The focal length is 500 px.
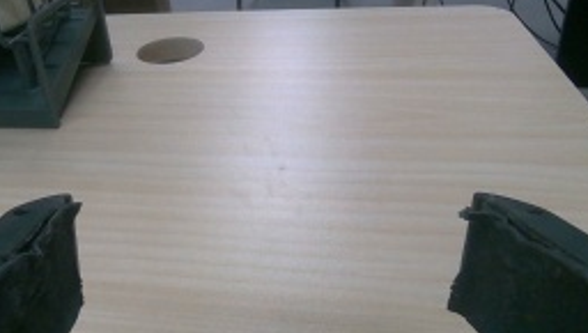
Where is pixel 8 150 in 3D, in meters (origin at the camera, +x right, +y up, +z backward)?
(-0.157, 0.009, -0.256)

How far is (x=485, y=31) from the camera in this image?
1.265 ft

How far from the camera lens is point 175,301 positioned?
0.18 meters

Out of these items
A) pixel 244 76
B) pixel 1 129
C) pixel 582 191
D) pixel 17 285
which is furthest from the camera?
pixel 244 76

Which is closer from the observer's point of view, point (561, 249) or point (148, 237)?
point (561, 249)

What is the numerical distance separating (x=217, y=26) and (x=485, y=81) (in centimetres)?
20.7

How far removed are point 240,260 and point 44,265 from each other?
0.12 m

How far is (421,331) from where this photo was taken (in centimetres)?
16.9

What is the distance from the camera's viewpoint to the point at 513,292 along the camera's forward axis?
0.09 metres

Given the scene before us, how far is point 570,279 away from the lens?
7.6 cm

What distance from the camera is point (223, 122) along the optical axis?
279 mm

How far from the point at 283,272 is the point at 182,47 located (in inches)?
9.35

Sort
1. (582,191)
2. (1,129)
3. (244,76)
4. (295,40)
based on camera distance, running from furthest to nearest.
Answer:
(295,40) > (244,76) > (1,129) > (582,191)

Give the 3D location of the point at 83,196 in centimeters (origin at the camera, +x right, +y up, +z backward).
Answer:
(-9.9, -1.4, -22.4)

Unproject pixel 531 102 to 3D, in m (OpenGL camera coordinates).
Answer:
(0.129, 0.035, -0.297)

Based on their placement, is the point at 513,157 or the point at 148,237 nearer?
the point at 148,237

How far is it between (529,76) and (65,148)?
27.4 centimetres

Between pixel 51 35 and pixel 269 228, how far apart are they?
19.5 cm

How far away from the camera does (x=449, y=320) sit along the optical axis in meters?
0.17

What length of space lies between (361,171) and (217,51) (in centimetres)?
17.1

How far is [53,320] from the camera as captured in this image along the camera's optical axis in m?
0.08

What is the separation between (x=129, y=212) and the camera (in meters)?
0.21
